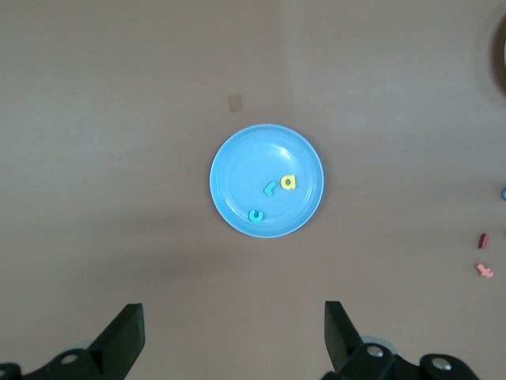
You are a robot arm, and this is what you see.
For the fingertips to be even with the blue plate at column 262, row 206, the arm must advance 39.3 cm.
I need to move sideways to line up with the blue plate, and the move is 2.3 cm right.
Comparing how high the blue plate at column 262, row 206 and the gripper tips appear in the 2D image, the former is higher.
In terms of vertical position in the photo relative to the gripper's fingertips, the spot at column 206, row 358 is further down.
